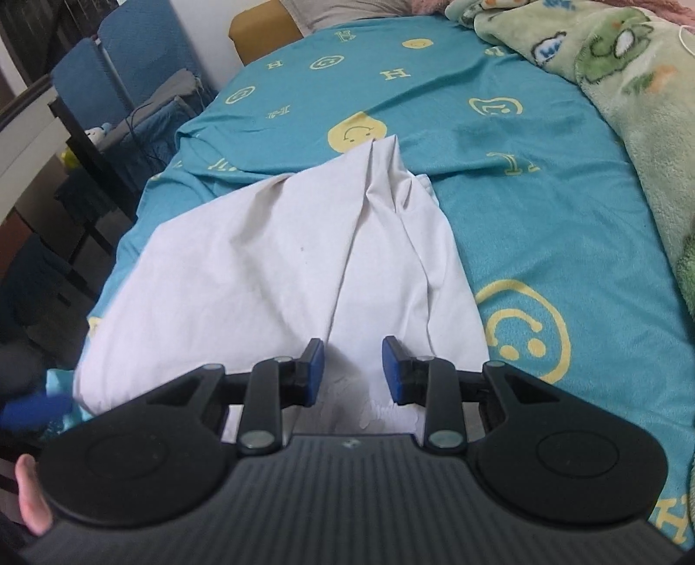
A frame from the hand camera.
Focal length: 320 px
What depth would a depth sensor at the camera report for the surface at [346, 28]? It's 71 cm away.
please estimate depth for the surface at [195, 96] 92 cm from the camera.
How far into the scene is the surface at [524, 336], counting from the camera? Estimated at 18 cm.
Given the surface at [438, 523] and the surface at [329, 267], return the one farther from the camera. The surface at [329, 267] is farther.
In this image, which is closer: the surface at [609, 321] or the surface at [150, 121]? I'd say the surface at [609, 321].
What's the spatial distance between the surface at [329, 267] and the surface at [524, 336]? Around 13 cm.
